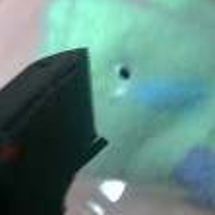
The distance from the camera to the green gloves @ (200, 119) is 14.6 cm.
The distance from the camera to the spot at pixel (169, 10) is 15.6 cm.
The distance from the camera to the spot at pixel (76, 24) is 15.8 cm.
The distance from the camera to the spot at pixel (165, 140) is 14.8 cm.
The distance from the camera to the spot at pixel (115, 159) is 15.4 cm.
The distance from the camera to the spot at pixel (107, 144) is 15.2 cm.
